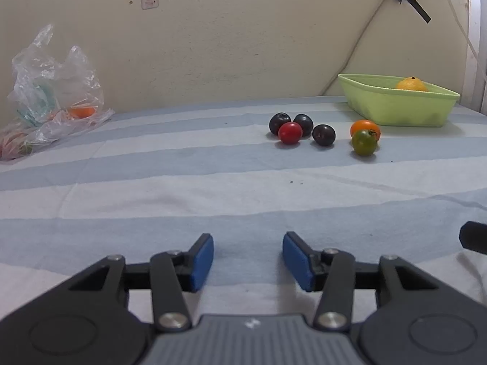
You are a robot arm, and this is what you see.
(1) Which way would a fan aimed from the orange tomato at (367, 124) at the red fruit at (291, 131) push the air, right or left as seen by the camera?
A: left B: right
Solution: A
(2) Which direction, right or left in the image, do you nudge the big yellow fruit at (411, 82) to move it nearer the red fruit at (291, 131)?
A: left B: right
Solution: A
